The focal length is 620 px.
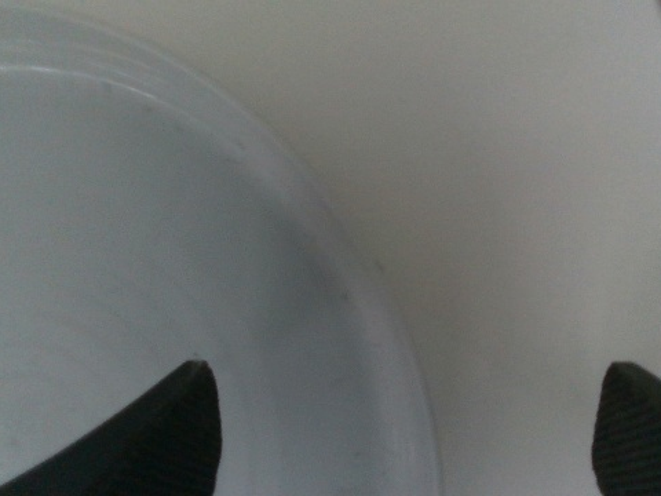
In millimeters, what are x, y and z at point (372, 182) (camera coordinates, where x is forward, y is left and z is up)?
(130, -9, 14)

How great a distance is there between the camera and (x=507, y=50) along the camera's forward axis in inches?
4.79

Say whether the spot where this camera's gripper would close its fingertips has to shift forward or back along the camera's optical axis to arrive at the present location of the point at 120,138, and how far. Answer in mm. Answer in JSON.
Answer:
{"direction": "forward", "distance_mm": 18}

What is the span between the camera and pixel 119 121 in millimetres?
136

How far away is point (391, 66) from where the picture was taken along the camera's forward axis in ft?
0.42

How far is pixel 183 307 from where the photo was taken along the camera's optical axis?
138mm

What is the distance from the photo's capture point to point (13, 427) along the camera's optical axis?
148 mm

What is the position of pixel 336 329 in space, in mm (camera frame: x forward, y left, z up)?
(130, -1, -17)

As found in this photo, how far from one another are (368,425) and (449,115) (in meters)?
0.07

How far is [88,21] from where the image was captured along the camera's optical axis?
0.451 ft

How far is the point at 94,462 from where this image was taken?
83mm

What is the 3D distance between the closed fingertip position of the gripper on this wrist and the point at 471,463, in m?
0.02

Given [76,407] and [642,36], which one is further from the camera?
[76,407]

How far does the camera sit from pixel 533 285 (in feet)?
0.41

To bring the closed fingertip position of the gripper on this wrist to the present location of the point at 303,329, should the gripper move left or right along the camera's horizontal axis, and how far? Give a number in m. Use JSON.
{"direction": "left", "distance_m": 0.019}

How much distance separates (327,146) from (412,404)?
57 millimetres

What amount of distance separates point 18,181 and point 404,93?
0.09m

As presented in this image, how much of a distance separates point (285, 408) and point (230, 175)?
0.167 feet

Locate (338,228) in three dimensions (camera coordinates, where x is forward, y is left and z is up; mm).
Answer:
(130, -2, 4)

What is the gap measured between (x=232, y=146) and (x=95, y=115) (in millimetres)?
31

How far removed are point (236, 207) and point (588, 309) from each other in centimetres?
7.5

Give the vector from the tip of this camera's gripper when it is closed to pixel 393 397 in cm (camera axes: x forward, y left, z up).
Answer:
(1.1, 0.0, 0.2)

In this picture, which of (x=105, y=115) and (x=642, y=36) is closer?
(x=642, y=36)

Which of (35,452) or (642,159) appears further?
(35,452)

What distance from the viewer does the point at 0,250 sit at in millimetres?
145
